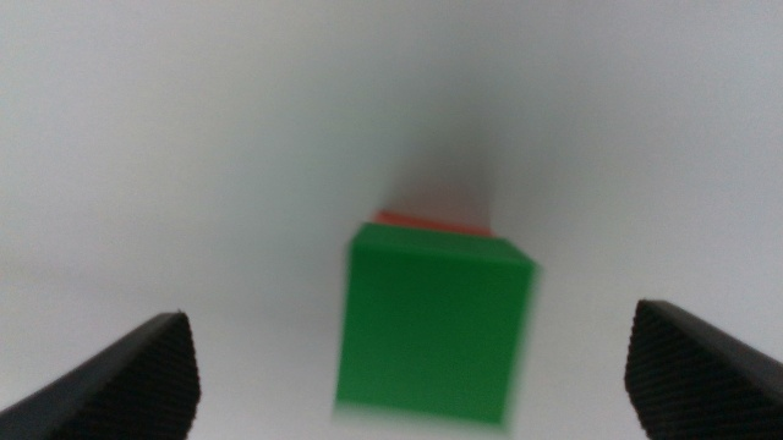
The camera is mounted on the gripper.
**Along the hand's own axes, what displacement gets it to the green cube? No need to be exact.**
Right by 1 cm, then up by 1 cm, then forward by 3 cm

